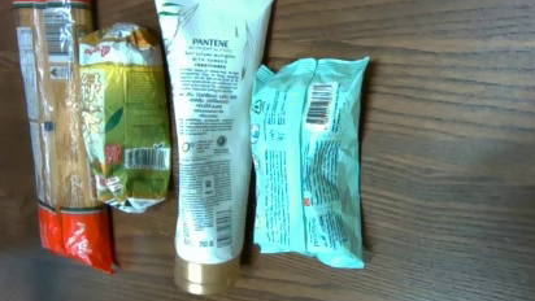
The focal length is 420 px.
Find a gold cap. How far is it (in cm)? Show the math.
Position in the image: (204, 279)
Opposite edges: (174, 274), (238, 276)
Apparent size = sqrt((238 - 174)^2 + (276 - 274)^2) = 64 px
Real size: about 4.5 cm
Distance = focal length * real size / apparent size = 420 * 4.5 / 64 = 29.5 cm
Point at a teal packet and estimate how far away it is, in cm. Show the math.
Position in the image: (305, 96)
Opposite edges: (305, 254), (310, 59)
Apparent size = sqrt((310 - 305)^2 + (254 - 59)^2) = 195 px
Real size: about 11.9 cm
Distance = focal length * real size / apparent size = 420 * 11.9 / 195 = 25.6 cm
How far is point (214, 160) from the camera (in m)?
0.278
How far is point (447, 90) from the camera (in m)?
0.232
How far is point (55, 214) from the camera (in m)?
0.392
